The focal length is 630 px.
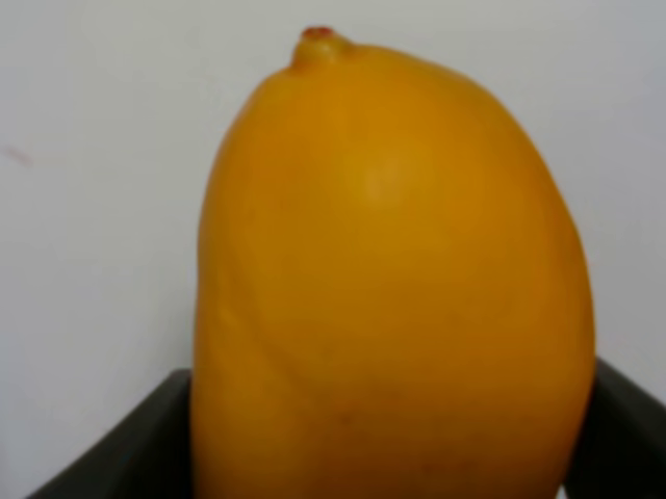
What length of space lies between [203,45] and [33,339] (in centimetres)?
11.4

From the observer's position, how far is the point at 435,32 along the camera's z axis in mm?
206

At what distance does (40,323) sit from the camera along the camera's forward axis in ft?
0.706

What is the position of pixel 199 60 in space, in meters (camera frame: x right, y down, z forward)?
(-0.043, -0.060, 0.207)

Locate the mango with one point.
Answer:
[390, 282]

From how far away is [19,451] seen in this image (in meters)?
0.218

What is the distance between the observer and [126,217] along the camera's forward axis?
21.2 cm

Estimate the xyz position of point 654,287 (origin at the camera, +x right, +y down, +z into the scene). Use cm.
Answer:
(11.2, 1.4, 22.2)

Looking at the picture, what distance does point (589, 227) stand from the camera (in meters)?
0.216

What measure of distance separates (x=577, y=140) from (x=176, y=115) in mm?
133

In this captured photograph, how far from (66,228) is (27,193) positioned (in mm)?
16

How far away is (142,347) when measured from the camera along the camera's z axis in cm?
21.8

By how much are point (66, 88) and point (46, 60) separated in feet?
0.036

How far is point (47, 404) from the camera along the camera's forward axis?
0.218 m

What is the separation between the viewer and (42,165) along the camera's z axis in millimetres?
210
